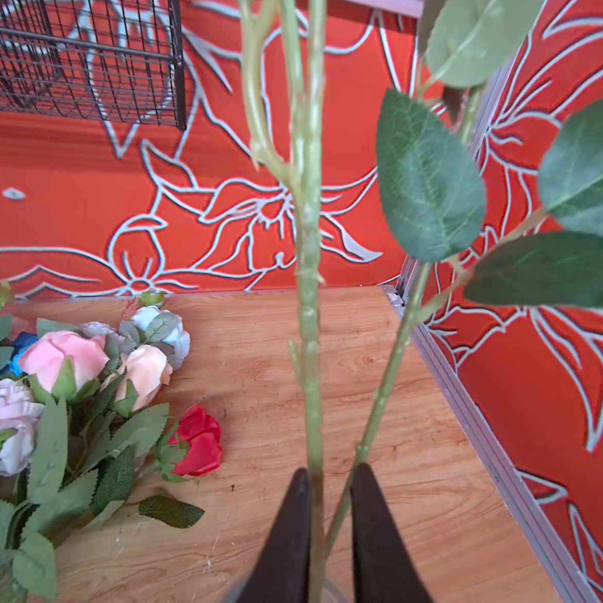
If the frilly pink bloom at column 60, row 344 tows the red rose at column 199, row 429 behind it, which way is the pair heading in the image, left or right?
1) right 2) left
2
One person says the frilly pink bloom is left of the red rose at column 199, row 429 in the camera view; another says right. Which word did the mistaken person use: right or left?
1) right 2) left
1
